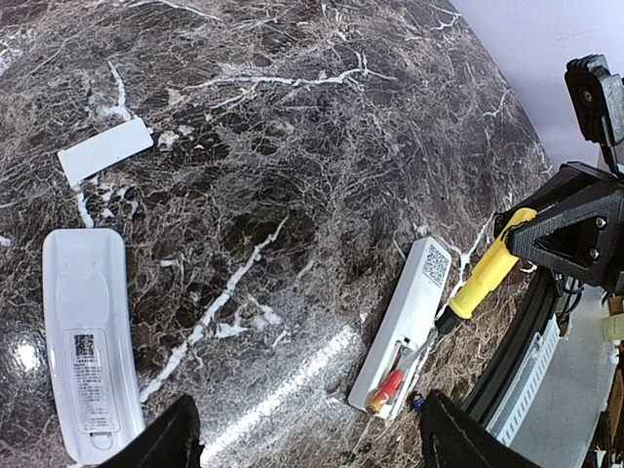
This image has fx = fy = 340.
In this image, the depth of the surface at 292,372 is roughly 209 mm.
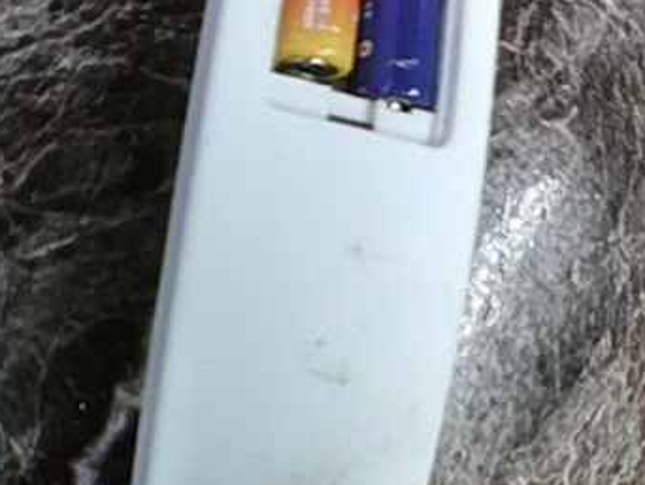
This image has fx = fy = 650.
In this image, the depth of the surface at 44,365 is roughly 82 mm.
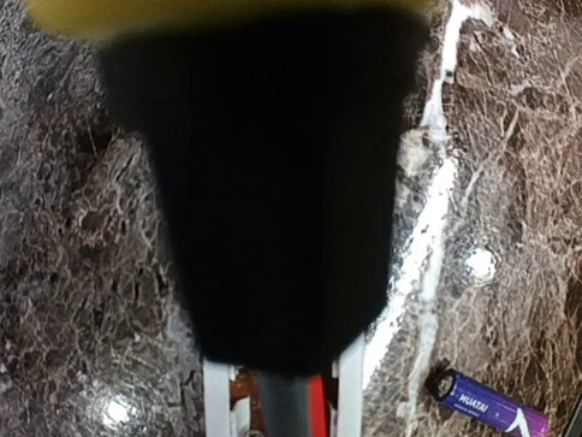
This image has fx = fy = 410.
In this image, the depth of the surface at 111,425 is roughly 96 mm.
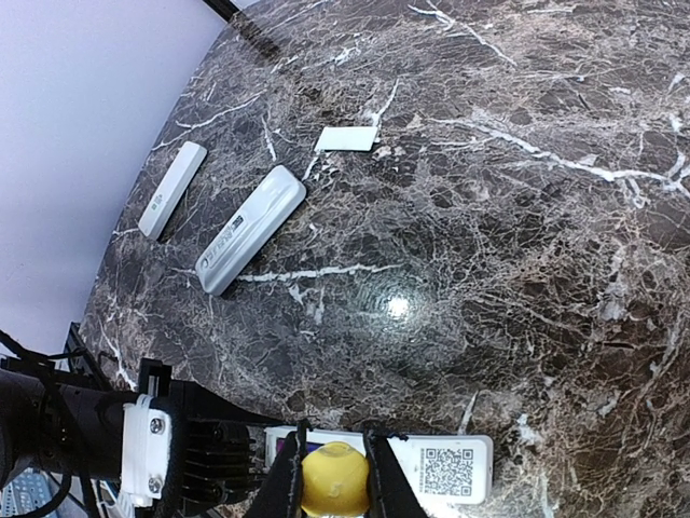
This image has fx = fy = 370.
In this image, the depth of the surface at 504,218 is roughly 212 mm.
